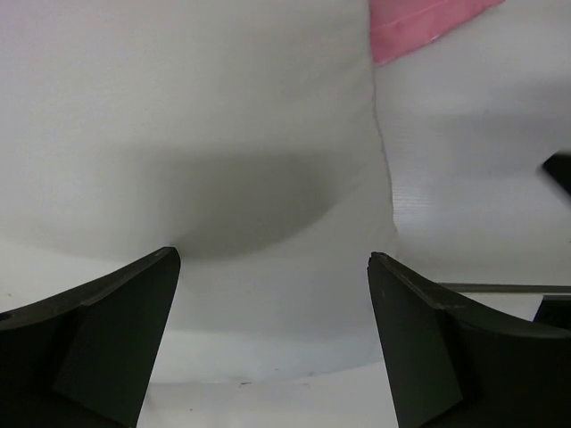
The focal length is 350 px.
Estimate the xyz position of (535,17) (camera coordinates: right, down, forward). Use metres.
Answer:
(0.202, -0.163, 0.284)

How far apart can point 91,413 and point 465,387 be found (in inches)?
3.38

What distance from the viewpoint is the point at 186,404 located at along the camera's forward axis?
466 millimetres

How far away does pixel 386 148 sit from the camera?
32.7cm

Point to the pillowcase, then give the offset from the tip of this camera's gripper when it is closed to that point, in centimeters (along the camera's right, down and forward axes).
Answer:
(419,23), offset (11.2, -17.2, 13.0)

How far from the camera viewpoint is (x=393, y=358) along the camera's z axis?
0.371ft

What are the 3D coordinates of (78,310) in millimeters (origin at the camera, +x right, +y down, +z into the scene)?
(-48, 22, 79)

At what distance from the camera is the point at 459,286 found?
0.403m

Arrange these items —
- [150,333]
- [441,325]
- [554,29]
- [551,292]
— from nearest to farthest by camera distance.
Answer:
[441,325] → [150,333] → [554,29] → [551,292]

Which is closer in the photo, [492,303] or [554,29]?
[554,29]

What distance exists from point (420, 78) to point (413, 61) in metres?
0.016

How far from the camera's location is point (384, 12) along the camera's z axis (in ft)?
0.897

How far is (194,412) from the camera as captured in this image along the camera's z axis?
47.3 centimetres

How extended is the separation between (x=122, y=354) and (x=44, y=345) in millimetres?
35

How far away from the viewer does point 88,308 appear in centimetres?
8.2

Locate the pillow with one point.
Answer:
[196, 134]

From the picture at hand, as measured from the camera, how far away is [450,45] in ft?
0.953

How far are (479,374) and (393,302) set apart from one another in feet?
0.165

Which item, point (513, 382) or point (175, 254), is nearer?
point (513, 382)
